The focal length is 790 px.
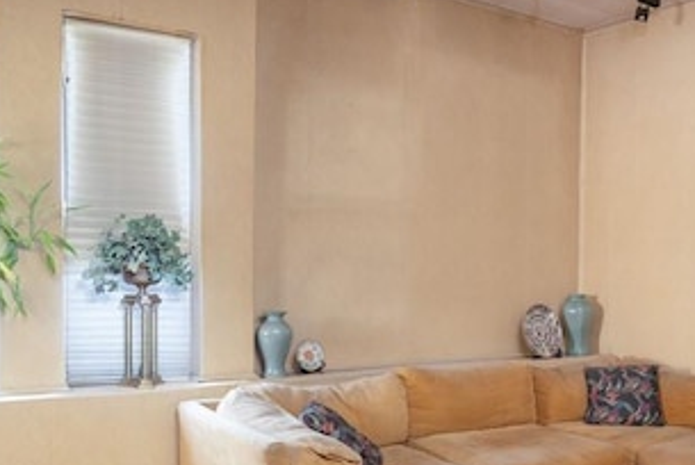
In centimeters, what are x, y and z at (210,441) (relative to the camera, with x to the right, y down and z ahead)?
(-56, 87, 333)

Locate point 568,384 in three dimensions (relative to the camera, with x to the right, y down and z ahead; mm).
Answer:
(1306, 893, 4490)

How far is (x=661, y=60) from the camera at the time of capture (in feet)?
16.3

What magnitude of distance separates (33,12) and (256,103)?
1090mm

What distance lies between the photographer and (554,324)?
5.08 m

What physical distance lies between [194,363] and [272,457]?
129cm

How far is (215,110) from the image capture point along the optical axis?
4.03m

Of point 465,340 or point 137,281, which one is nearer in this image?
point 137,281

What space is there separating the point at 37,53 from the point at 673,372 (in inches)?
144

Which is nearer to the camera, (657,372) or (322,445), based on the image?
(322,445)

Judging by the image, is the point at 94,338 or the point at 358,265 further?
the point at 358,265

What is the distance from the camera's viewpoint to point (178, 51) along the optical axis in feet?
13.4

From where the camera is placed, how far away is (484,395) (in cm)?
427

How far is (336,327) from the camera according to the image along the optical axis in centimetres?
451

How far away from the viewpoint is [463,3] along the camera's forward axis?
5.07 m

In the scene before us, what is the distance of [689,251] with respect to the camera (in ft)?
15.4

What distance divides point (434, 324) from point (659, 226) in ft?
5.20

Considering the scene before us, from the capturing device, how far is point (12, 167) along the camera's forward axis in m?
3.62

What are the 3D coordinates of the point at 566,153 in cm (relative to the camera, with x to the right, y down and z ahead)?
(154, -55, 546)

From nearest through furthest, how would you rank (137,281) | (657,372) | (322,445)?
(322,445) < (137,281) < (657,372)

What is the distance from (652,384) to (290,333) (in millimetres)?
2087

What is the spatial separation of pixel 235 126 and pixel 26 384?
1.53m

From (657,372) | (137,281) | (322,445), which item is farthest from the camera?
(657,372)
